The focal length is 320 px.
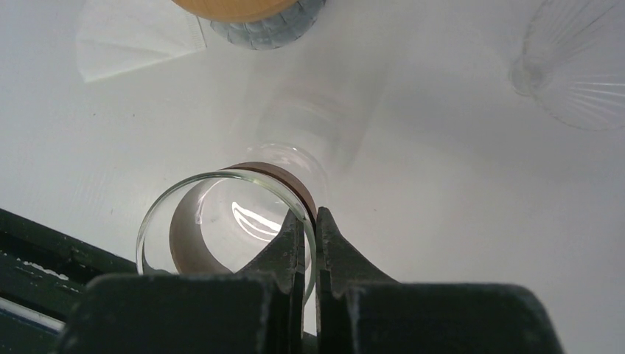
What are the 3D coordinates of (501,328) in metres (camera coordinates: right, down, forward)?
(0.018, 0.014, 0.030)

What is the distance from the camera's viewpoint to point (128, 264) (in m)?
0.312

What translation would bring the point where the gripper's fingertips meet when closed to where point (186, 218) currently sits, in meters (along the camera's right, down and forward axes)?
(-0.065, 0.005, 0.015)

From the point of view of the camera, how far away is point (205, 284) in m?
0.032

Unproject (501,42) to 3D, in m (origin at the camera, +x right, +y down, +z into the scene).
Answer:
(0.157, -0.114, 0.265)

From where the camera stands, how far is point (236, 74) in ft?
0.915

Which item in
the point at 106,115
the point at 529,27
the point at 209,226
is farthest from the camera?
the point at 106,115

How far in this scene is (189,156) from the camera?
11.47 inches

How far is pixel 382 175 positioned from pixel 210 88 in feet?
0.564

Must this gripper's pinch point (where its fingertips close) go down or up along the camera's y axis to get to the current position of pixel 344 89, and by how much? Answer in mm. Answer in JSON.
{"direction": "up", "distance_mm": 93}

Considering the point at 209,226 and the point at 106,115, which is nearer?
the point at 209,226

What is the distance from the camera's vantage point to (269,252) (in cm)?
9.0

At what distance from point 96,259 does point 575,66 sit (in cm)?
47.3

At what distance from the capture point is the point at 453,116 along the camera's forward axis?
275mm

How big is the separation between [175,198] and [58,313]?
0.281 meters

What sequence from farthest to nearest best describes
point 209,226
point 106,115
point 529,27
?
point 106,115 → point 529,27 → point 209,226

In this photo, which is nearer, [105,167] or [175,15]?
[175,15]

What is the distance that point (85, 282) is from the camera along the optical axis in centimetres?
31.4

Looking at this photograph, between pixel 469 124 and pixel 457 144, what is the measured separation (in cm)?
2.0

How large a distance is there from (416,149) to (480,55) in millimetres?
95

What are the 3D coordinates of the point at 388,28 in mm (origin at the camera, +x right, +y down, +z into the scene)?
(62, -126, 268)

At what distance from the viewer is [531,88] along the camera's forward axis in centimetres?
26.9

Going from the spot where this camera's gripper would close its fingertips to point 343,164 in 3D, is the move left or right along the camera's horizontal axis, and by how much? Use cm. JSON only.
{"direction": "right", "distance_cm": 2.7}

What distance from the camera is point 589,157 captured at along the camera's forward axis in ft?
0.902

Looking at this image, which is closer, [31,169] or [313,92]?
[313,92]

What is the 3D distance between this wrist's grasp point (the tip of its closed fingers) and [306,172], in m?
0.140

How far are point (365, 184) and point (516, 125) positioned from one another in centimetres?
14.1
